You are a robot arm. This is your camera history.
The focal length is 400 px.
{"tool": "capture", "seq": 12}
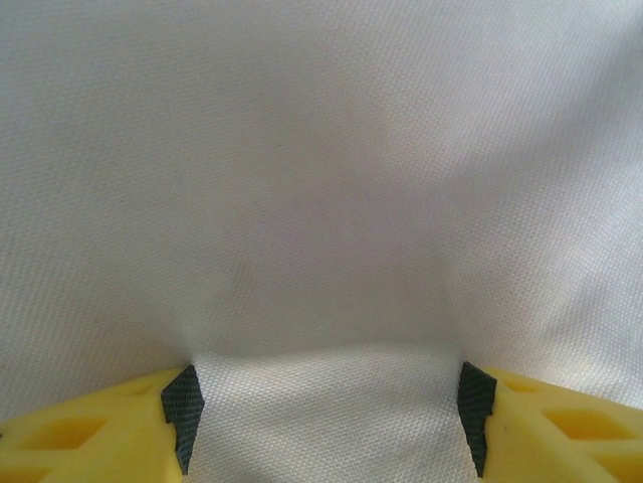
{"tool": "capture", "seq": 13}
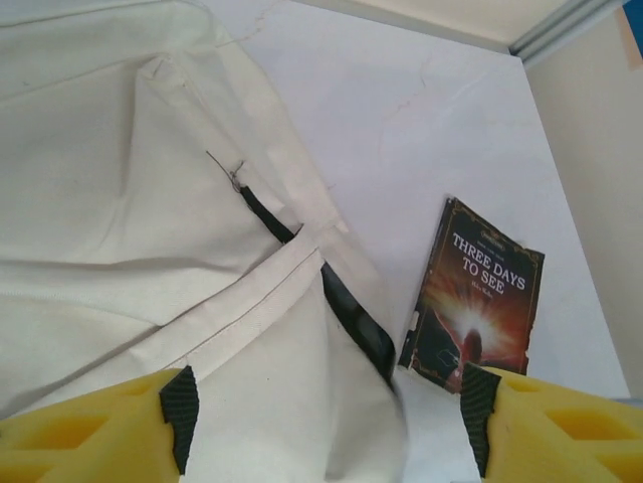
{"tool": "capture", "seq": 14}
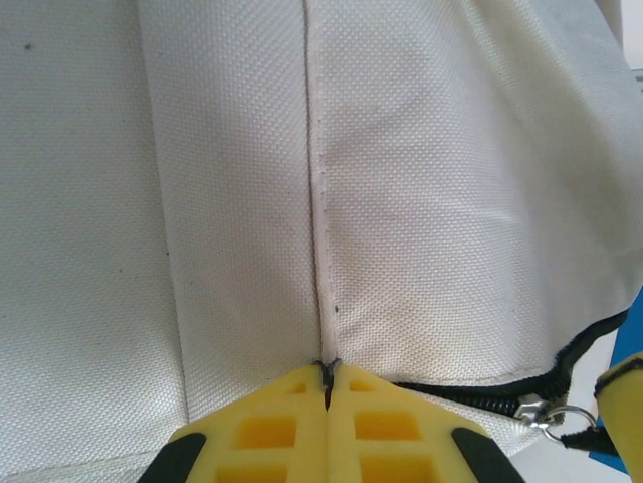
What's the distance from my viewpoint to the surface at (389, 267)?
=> ~3.9 inches
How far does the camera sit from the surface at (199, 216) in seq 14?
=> ~3.6 inches
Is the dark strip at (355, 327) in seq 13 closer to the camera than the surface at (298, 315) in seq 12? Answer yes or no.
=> no
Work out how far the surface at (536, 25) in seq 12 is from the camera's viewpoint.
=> ~3.4 inches
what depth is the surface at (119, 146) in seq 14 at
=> ~3.4 inches
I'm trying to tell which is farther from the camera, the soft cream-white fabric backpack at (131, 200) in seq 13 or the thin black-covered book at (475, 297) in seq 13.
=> the thin black-covered book
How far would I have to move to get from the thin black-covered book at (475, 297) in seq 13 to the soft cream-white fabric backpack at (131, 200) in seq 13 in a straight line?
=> ~13.9 inches
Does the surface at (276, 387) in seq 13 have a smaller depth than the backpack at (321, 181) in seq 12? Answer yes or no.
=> no
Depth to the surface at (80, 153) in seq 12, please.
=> ~3.0 inches
